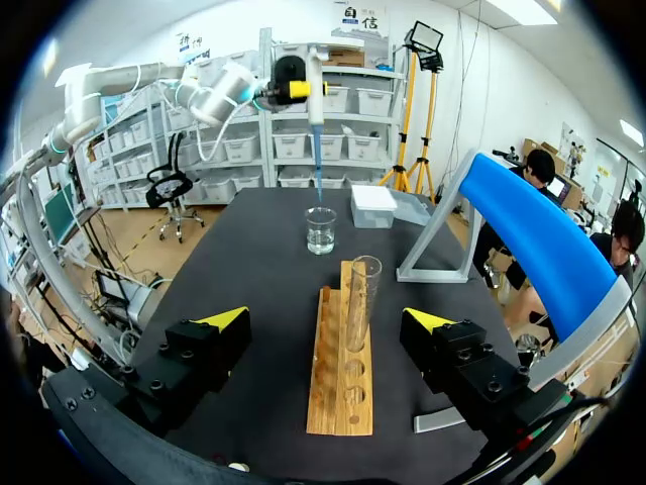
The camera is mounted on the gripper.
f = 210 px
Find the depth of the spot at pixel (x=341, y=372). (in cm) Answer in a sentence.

Along the camera's viewing axis, the spot at pixel (x=341, y=372) is 18.5 cm out.

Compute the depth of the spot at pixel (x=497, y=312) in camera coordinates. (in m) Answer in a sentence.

The z-distance from the camera to the spot at pixel (x=497, y=312) is 0.310 m.

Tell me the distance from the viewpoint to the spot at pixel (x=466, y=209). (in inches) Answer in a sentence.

In camera coordinates, the spot at pixel (x=466, y=209) has a depth of 82.2 in.

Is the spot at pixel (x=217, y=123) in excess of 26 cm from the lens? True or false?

true

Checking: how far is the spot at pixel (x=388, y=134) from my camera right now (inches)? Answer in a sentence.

Relative to the camera, the spot at pixel (x=388, y=134) sits at a depth of 78.2 in.

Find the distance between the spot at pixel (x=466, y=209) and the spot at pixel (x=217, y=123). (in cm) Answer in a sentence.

The direct distance between the spot at pixel (x=466, y=209) and the spot at pixel (x=217, y=123) works out to 252.2 cm.

